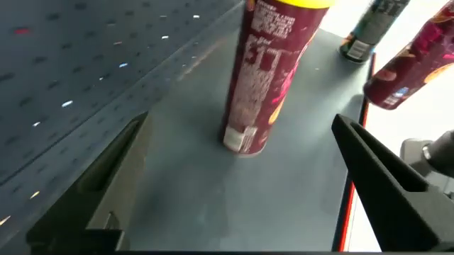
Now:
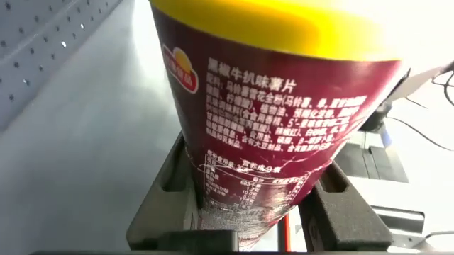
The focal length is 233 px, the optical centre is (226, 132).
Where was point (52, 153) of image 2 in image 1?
[193, 112]
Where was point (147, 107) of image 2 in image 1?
hidden
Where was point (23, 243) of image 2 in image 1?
[174, 159]
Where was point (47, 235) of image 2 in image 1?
[186, 159]
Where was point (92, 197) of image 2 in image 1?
[214, 146]
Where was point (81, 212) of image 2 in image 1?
[206, 153]
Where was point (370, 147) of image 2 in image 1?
[452, 194]
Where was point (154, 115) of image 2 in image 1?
hidden
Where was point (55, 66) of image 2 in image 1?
[201, 58]
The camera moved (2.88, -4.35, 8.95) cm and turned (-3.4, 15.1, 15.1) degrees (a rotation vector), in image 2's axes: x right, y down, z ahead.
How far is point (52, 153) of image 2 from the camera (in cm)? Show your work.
In image 1: (193, 112)
Lens distortion: small
Without the rotation = (193, 112) rotated by (3.4, -15.1, -15.1) degrees = (120, 115)
Parallax in x = 120 − 52 = 68 px
Pixels from centre = 120 − 226 = -106 px
Depth = (focal length × move right − pixels from centre × move ahead) / parallax = (233 × 2.88 − (-106) × 8.95) / 68 = (671.04 − (-948.7)) / 68 = 1619.74 / 68 = 23.8 cm
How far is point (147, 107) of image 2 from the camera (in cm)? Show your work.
In image 1: hidden, so can't triangulate
Depth ≈ 28.3 cm
